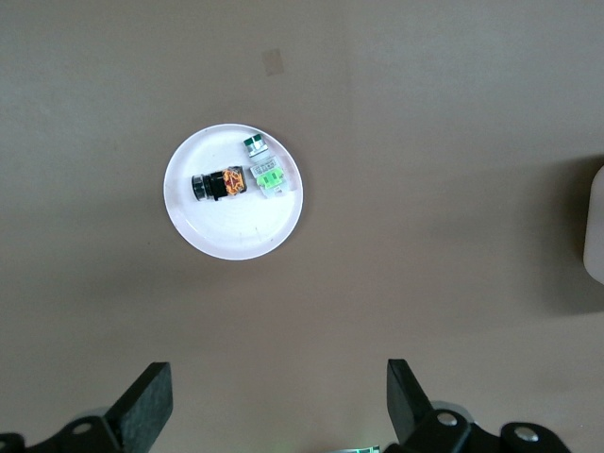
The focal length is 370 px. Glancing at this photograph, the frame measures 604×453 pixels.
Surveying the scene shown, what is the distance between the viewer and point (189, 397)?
0.590m

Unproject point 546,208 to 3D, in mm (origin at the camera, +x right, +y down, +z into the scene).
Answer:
(356, -33, 533)

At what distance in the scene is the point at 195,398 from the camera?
591 millimetres

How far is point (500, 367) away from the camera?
604mm

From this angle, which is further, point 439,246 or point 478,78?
point 439,246

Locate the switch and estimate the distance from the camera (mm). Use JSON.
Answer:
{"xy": [220, 184], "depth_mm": 473}

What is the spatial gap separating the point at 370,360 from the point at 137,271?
384mm

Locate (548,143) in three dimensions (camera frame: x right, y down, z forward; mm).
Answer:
(342, -122, 508)

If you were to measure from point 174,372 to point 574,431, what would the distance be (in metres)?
0.704

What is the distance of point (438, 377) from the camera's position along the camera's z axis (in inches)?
23.75

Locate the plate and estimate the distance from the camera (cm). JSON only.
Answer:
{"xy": [226, 230], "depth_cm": 51.6}

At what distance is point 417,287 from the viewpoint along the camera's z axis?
557mm

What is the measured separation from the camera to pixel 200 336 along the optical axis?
0.561 metres

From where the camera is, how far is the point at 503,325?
58.3cm

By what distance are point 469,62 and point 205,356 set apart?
22.28 inches

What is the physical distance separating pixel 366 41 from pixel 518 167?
0.275 m

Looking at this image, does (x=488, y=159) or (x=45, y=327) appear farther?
(x=45, y=327)

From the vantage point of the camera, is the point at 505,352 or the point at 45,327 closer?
the point at 45,327

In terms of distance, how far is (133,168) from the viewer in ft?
1.605
